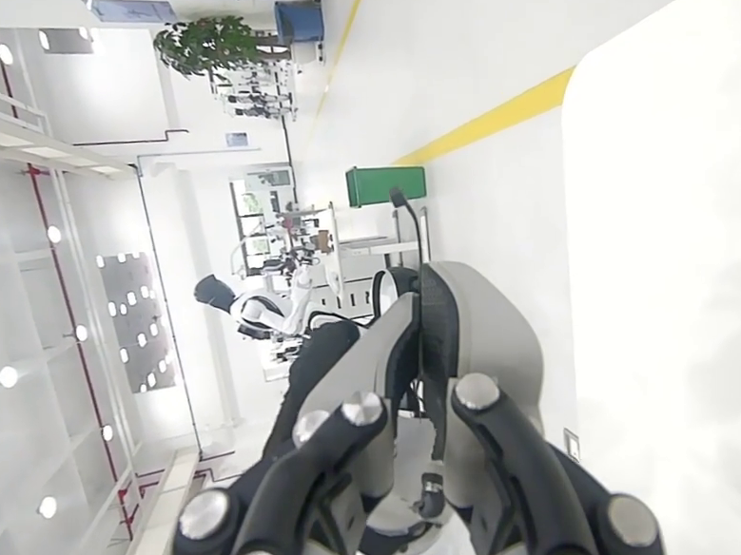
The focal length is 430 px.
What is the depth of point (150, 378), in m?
6.881
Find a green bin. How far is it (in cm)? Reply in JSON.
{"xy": [366, 184], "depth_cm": 257.1}
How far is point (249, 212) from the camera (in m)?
6.908
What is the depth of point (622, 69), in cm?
35.2
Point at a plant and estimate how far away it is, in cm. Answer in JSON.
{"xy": [205, 45], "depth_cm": 483.4}
